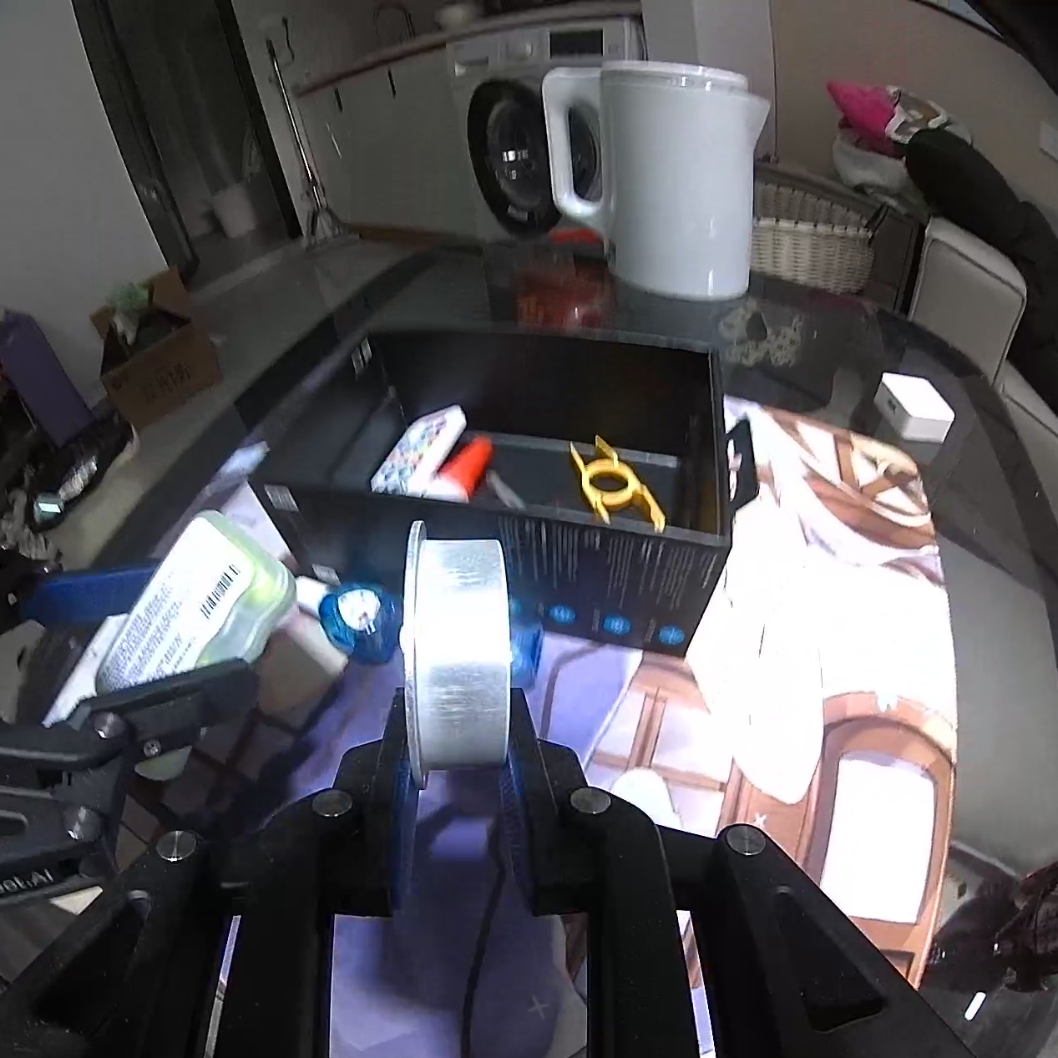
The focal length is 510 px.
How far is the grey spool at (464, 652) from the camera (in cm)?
9.6
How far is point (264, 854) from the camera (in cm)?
6.3
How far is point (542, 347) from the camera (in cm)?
21.7
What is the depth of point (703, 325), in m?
0.338
